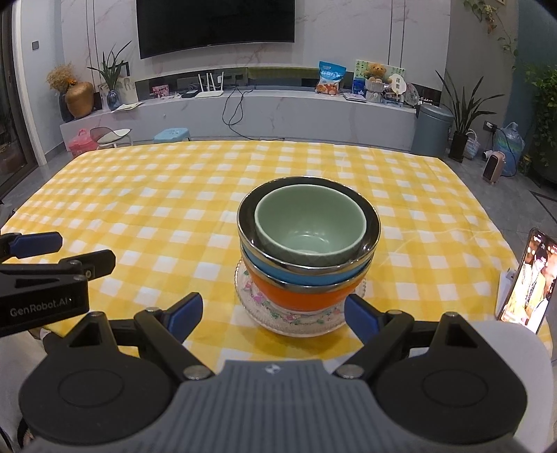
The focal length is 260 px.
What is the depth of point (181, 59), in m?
1.59
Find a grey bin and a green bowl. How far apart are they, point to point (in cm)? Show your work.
Grey bin: at (434, 121), depth ≈ 126.0 cm
Green bowl: at (304, 224), depth ≈ 24.9 cm
Difference across the image ≈ 116.0 cm
Depth difference = 126.0 - 24.9 = 101.1 cm
Total distance = √(difference across the image² + depth difference²) = √(116.0² + 101.1²) = 153.9 cm
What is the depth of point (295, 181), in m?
0.26
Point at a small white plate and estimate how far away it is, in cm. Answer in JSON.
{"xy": [281, 321], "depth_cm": 24.8}
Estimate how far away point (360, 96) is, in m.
1.59
